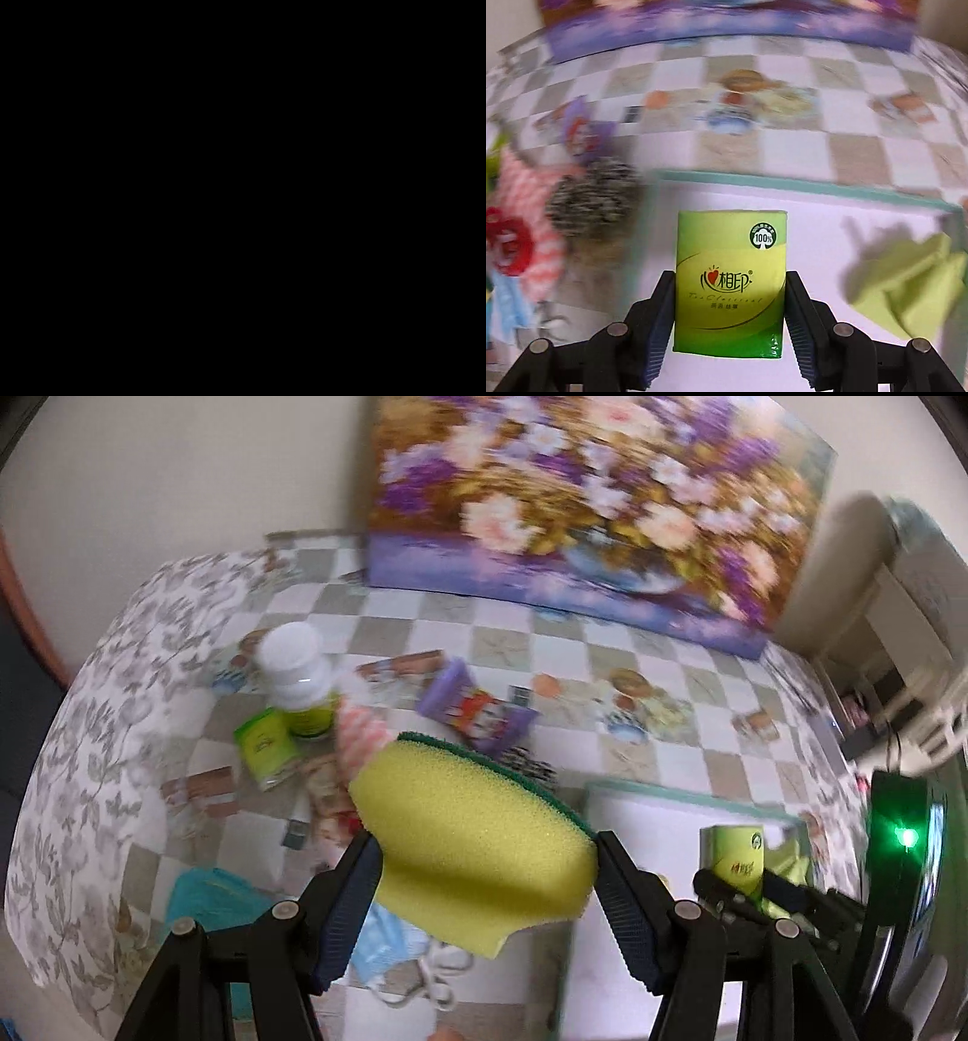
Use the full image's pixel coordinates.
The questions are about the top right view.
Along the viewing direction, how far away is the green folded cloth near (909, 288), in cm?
~17.4 centimetres
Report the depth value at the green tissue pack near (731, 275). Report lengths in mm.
~104 millimetres
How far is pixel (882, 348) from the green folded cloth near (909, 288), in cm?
~14.7 centimetres
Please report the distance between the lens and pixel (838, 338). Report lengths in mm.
~69 millimetres
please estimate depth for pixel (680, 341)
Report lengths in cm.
~10.0 centimetres
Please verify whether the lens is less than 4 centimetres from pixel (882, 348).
no
